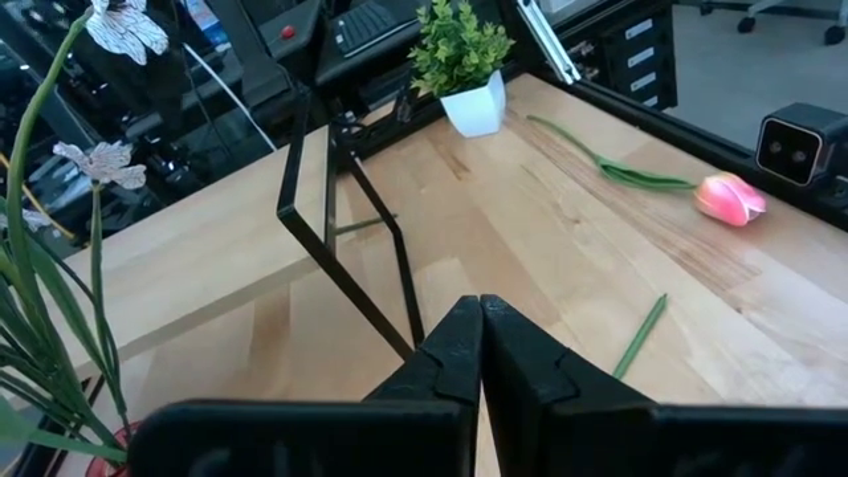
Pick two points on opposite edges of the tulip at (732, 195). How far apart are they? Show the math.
Physical span: about 3.2 cm
Opposite edges: (720, 220), (741, 179)
Span in the image = sqrt((741 - 720)^2 + (220 - 179)^2) = 46 px
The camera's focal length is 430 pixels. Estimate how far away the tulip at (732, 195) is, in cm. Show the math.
Distance from the camera = focal length * physical span / span in the image = 430 * 3.2 / 46 = 29.9 cm
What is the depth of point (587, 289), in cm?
33.5
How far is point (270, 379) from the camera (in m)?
0.405
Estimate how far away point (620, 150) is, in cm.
44.3
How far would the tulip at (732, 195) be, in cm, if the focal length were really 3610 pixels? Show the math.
Distance from the camera = focal length * physical span / span in the image = 3610 * 3.2 / 46 = 251.1 cm
